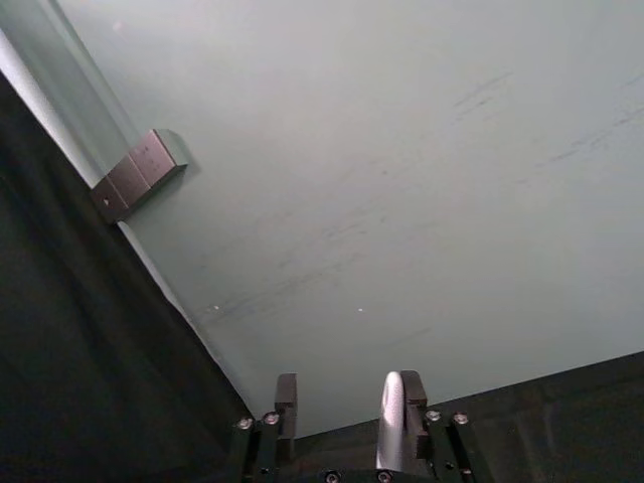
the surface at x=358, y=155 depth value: 69.9 cm
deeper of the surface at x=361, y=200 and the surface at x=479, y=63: the surface at x=361, y=200
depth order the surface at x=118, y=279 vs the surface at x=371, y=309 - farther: the surface at x=118, y=279
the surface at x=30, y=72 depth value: 90.0 cm
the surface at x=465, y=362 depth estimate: 74.7 cm
